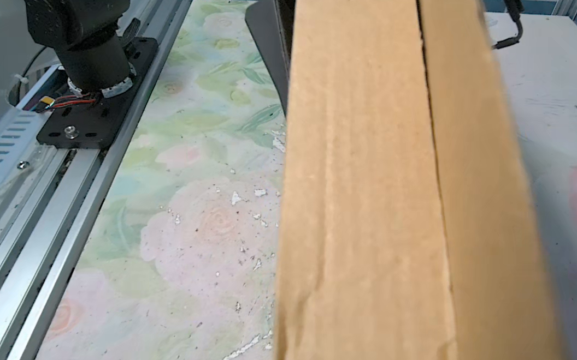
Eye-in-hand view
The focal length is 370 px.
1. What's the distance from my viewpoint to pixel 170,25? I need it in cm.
about 61.1 cm
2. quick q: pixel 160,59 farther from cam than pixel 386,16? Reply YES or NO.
YES
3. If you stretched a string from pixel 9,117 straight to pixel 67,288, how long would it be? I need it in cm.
about 23.8 cm
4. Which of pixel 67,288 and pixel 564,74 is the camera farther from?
pixel 564,74
